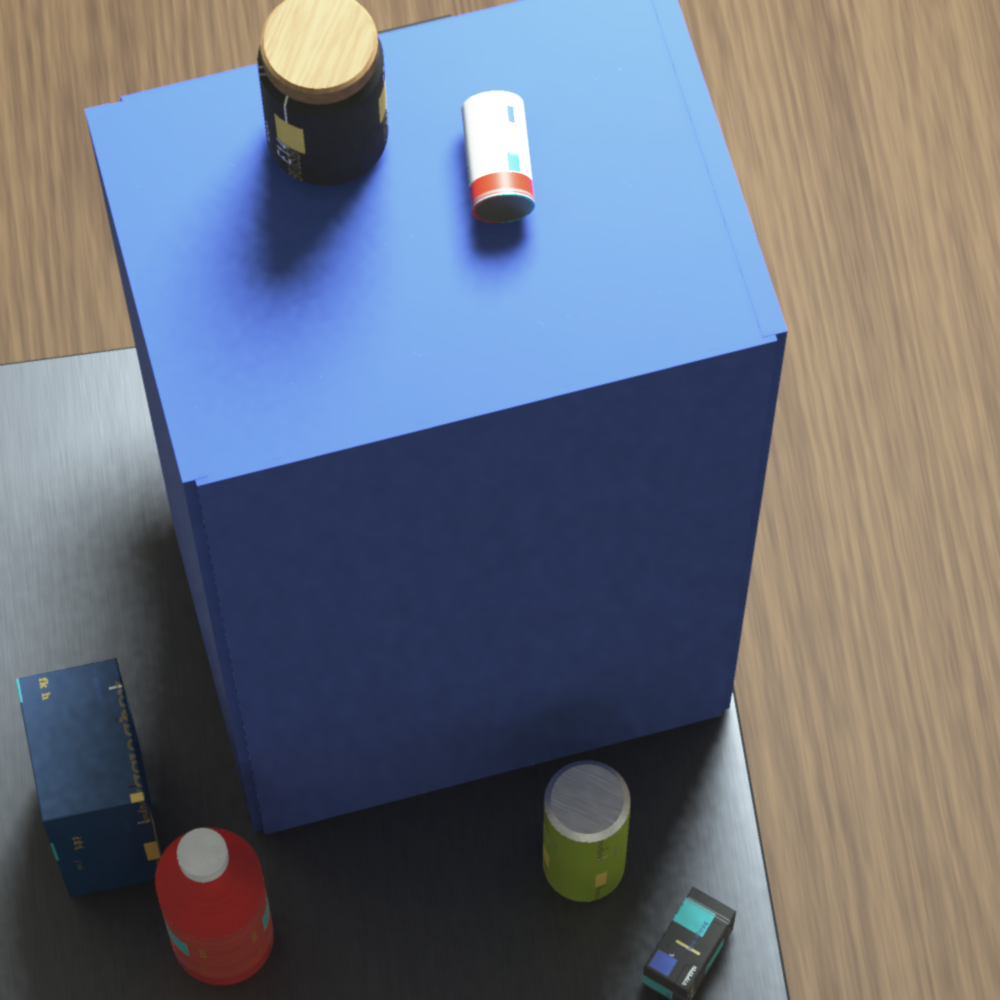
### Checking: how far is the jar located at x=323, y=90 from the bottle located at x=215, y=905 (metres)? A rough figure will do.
0.6 m

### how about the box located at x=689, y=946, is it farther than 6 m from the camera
no

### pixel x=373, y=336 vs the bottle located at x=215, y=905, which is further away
the bottle located at x=215, y=905

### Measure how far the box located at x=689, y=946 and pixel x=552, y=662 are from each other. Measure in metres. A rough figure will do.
0.2 m

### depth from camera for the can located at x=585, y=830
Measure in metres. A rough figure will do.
2.4 m

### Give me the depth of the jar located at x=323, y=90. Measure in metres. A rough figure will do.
2.0 m

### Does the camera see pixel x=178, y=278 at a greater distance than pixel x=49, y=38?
no

